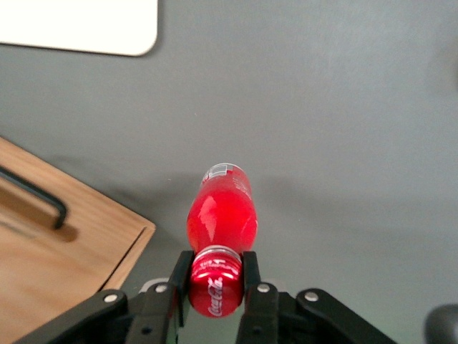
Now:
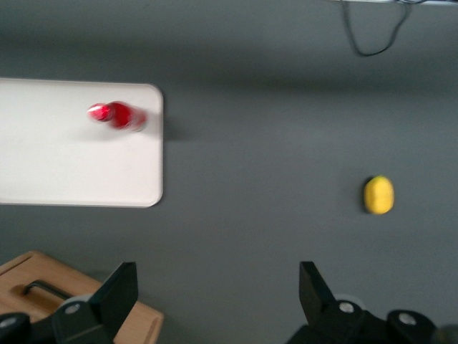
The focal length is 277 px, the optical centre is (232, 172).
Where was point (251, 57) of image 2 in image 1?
out of view
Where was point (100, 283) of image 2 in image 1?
[66, 175]
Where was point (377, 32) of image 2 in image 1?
out of view
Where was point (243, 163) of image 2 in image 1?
out of view
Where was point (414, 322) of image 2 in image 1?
on the gripper
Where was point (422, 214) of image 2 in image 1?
out of view
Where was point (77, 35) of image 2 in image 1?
out of view
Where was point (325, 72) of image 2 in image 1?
out of view
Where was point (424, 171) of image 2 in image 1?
out of view
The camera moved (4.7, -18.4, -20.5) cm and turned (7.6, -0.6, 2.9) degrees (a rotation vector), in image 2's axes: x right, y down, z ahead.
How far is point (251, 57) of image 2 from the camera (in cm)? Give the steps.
Same point in image 1: out of view, so can't triangulate
Depth ≈ 59.8 cm
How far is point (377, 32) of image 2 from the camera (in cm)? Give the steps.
Same point in image 1: out of view, so can't triangulate
Depth ≈ 60.6 cm
